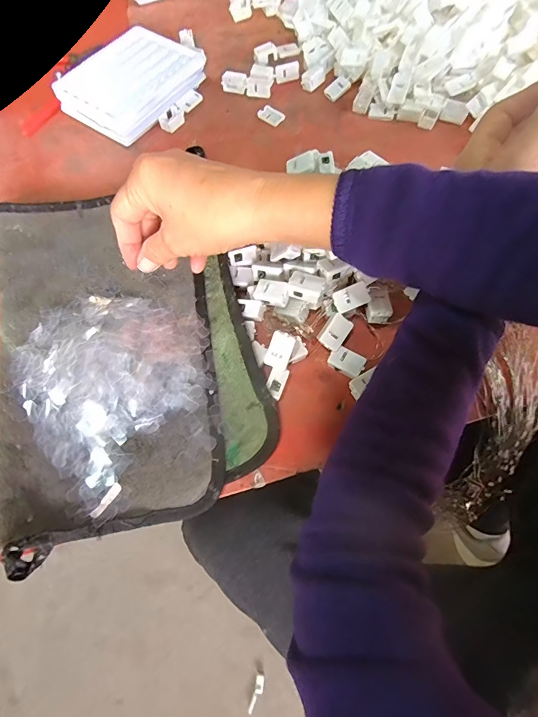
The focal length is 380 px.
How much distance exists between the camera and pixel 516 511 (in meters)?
0.389

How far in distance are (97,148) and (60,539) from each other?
1.231 ft

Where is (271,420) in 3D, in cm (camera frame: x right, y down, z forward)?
(0.2, 4.5, 27.5)

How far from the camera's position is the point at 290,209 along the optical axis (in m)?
0.209

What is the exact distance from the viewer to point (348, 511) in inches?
8.63

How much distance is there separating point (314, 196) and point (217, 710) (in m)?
0.848

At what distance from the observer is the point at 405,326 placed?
251mm

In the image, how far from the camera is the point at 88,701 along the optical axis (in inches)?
25.67

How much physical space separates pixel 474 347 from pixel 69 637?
84.6cm

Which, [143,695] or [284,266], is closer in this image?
[284,266]

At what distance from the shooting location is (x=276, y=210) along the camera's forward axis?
21.1cm

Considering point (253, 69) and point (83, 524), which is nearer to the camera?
point (83, 524)

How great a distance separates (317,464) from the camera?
28.5 cm

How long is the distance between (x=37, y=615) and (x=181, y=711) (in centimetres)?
31.3

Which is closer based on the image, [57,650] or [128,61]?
[128,61]

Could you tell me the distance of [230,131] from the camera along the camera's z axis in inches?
16.01

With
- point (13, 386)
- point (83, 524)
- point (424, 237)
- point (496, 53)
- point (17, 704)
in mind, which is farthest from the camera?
point (17, 704)

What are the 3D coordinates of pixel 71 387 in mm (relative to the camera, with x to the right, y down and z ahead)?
(-147, 22, 280)

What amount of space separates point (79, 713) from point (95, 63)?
0.968 metres

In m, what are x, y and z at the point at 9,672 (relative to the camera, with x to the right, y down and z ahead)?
(-0.463, 0.559, 0.670)

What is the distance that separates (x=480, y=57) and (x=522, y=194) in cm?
32.8

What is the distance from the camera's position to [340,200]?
0.652ft

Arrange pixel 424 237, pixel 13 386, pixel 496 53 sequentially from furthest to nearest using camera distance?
pixel 496 53 > pixel 13 386 > pixel 424 237
